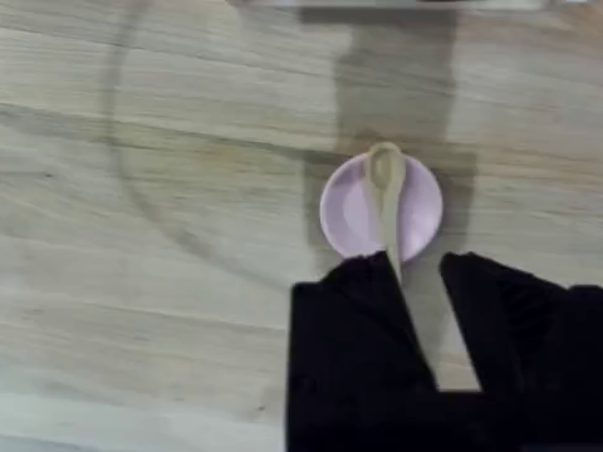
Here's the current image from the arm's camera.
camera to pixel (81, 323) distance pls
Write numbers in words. fourteen inches
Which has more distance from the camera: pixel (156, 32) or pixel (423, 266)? pixel (423, 266)
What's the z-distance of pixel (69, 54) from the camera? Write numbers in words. eleven inches
